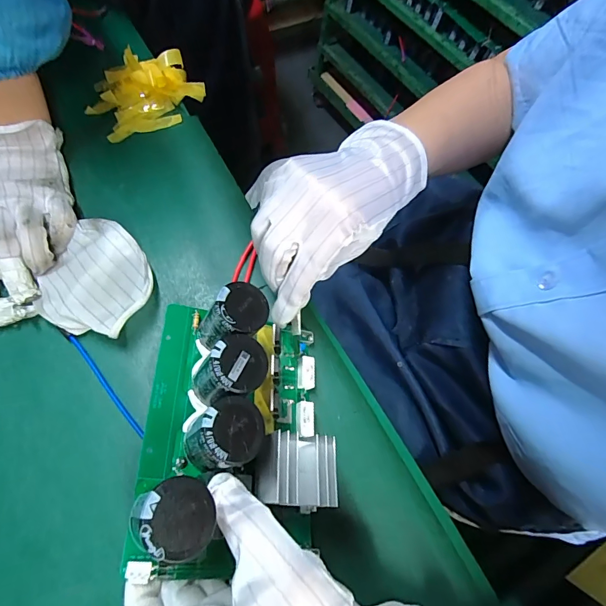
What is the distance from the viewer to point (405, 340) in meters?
0.410

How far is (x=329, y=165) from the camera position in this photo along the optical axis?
0.264 m

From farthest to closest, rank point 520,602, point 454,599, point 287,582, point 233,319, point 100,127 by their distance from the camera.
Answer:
point 520,602 → point 100,127 → point 454,599 → point 233,319 → point 287,582

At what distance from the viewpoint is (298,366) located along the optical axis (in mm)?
294

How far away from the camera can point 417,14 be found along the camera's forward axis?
3.001 feet

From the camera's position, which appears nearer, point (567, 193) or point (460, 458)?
point (567, 193)

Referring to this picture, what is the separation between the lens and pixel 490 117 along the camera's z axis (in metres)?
0.347

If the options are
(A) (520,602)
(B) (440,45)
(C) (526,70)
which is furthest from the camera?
(B) (440,45)

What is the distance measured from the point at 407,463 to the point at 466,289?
175 mm

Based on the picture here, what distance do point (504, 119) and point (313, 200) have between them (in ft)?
0.730

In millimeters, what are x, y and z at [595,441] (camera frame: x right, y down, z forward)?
(161, 76, 241)

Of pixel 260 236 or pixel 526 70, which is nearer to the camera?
pixel 260 236

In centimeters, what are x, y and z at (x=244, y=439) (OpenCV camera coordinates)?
(-3.2, 7.0, 20.7)

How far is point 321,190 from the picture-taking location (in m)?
0.245

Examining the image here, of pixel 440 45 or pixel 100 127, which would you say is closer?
pixel 100 127

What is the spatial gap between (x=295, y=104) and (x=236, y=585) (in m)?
1.435

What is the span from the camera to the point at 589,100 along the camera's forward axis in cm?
26.7

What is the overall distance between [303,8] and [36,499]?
1627 mm

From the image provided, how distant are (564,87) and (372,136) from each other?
130 millimetres

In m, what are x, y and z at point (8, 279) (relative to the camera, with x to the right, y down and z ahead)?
(-0.229, -0.019, 0.281)

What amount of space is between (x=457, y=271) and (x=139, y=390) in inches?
12.16

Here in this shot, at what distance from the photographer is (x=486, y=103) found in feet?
1.120

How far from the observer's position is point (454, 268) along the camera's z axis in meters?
0.401
